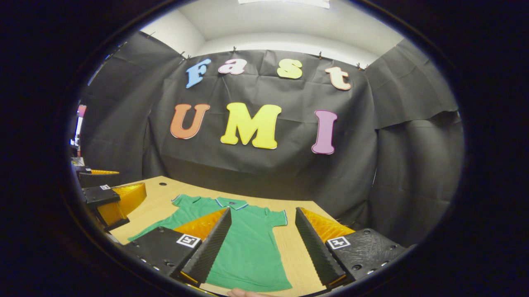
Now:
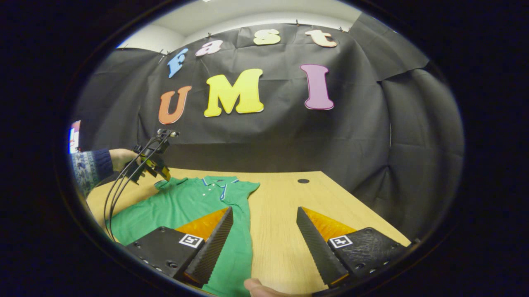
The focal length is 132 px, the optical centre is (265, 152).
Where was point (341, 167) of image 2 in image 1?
[330, 199]
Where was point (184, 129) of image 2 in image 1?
[197, 148]
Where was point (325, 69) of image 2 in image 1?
[335, 116]
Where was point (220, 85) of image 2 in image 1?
[240, 114]
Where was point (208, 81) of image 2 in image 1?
[228, 106]
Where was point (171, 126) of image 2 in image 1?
[183, 141]
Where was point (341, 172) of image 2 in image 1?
[329, 203]
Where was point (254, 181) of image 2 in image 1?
[261, 205]
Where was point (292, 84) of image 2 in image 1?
[304, 128]
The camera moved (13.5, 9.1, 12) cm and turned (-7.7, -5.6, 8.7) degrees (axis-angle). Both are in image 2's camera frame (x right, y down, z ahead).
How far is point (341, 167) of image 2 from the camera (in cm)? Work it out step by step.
Match in image 1: (330, 199)
Lens distortion: too large to triangulate
Depth ≈ 61.7 cm
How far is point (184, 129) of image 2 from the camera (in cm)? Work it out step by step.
Match in image 1: (197, 148)
Lens distortion: too large to triangulate
Depth ≈ 69.8 cm
